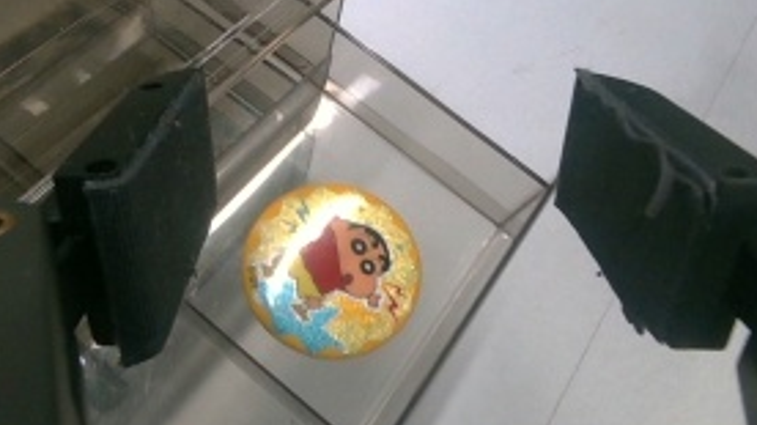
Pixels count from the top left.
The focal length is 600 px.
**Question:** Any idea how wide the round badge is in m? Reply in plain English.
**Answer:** roughly 0.041 metres

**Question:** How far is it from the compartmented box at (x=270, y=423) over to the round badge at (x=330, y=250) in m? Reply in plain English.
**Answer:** approx 0.085 metres

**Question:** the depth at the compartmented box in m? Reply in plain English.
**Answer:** 0.195 metres or so.

